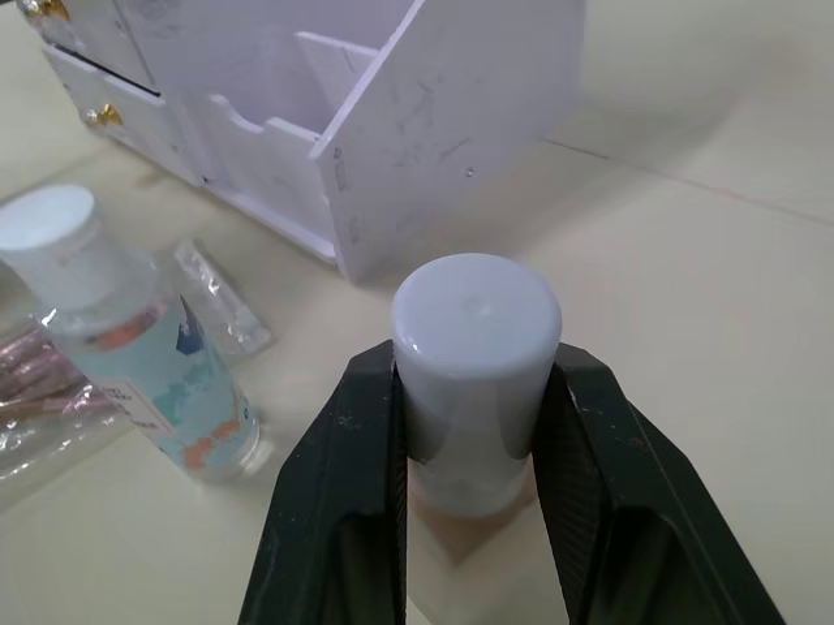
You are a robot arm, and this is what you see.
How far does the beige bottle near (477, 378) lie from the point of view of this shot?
6.9 centimetres
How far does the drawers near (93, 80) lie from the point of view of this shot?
27.4 centimetres
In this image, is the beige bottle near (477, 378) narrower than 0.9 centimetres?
No
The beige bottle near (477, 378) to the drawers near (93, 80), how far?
30.7 centimetres
